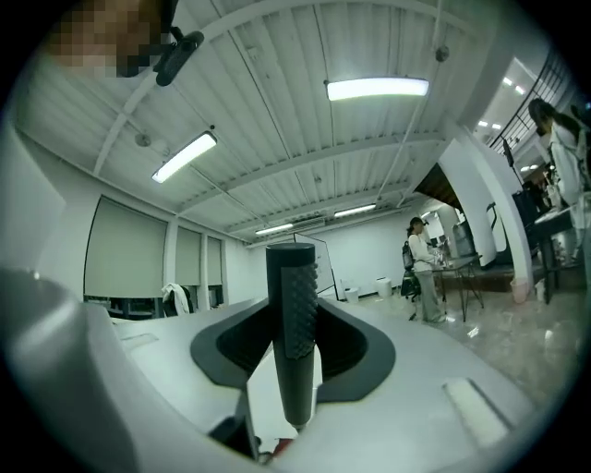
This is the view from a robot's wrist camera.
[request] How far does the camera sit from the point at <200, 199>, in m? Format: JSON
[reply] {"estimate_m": 2.43}
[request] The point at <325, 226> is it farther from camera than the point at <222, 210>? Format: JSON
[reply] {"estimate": true}
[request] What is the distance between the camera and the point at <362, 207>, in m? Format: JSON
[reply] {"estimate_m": 3.54}
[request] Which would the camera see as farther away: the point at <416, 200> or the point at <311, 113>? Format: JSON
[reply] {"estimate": "point at <416, 200>"}
